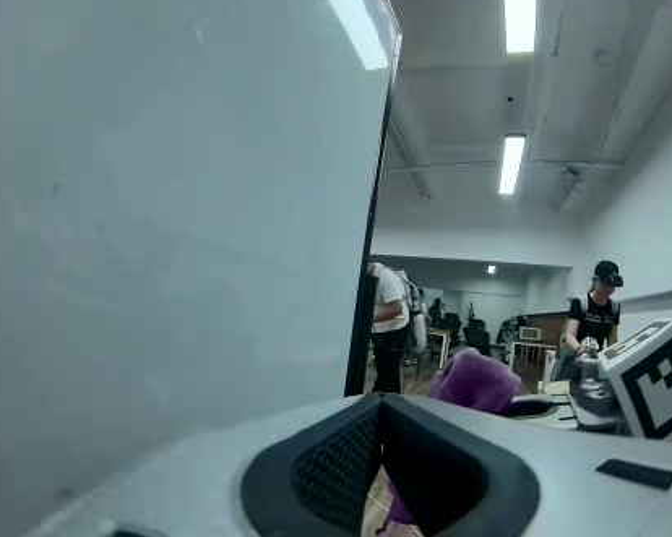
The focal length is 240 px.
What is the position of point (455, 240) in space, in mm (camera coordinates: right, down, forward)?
(2147, -517, 4091)

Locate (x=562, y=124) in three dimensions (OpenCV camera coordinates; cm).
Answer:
(244.8, -167.5, 180.6)

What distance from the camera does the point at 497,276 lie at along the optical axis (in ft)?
13.623

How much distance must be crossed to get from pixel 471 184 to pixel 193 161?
446.5cm

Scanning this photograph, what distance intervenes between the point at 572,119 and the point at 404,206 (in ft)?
10.413

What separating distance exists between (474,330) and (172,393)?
3655mm

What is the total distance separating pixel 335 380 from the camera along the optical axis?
0.312 metres

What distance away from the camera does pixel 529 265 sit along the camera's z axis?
3.434m

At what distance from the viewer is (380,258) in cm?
499.0

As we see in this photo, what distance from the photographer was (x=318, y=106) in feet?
0.797

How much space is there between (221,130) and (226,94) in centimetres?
2.8

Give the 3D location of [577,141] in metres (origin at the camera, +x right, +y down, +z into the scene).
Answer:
(2.814, -1.584, 1.904)

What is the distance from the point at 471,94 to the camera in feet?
6.790

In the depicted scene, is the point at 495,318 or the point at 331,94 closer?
the point at 331,94

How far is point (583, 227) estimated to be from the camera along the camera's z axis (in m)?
2.831

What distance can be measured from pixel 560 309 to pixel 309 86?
5393mm

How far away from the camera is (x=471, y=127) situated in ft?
8.285

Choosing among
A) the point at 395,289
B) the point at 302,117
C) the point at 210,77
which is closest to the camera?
the point at 210,77

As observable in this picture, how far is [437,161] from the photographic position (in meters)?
3.427

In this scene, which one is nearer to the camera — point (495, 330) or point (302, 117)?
point (302, 117)

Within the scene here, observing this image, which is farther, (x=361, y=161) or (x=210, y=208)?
(x=361, y=161)

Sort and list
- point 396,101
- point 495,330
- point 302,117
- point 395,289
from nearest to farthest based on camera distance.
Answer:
point 302,117 → point 395,289 → point 396,101 → point 495,330

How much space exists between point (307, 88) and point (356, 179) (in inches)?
5.23
